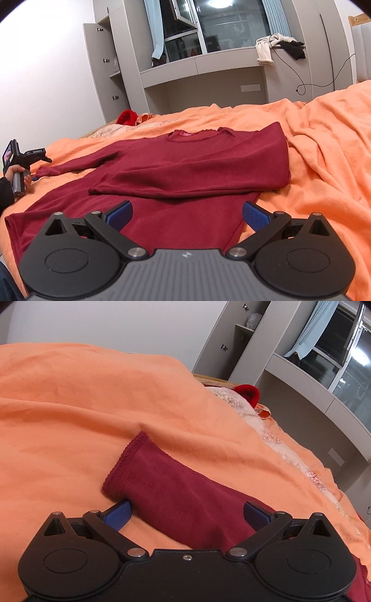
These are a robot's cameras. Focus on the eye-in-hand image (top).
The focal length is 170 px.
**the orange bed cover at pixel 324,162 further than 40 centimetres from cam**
No

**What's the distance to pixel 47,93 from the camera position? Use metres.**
The depth is 1.200 metres.

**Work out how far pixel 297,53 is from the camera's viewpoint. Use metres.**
Looks like 1.050 metres.

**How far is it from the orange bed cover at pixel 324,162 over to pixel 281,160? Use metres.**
Roughly 0.073 metres in a straight line.

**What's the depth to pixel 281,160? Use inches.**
The camera is 8.8 inches from pixel 281,160.

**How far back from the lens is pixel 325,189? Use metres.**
Maybe 0.159 metres.

